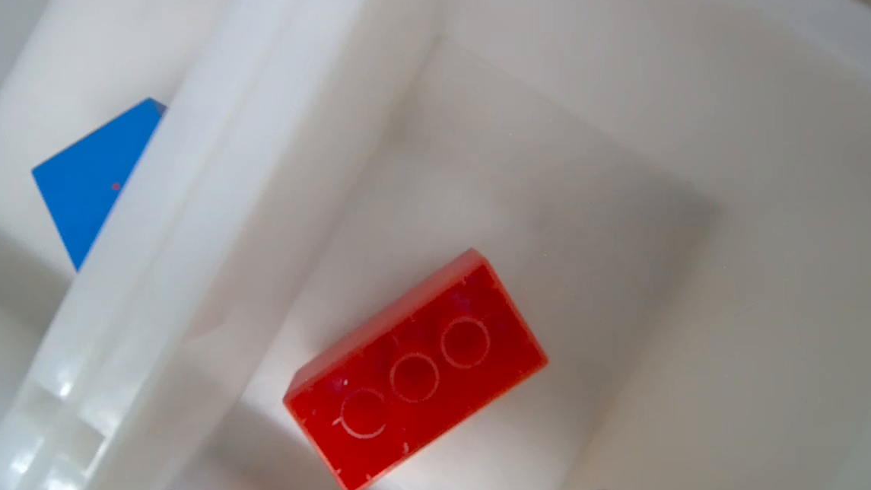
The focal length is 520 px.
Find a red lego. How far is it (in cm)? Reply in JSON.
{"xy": [446, 348], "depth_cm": 13.6}
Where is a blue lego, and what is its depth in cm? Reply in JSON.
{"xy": [81, 179], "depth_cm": 14.0}
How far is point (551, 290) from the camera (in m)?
0.158
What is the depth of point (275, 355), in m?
0.164
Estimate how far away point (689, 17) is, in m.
0.097
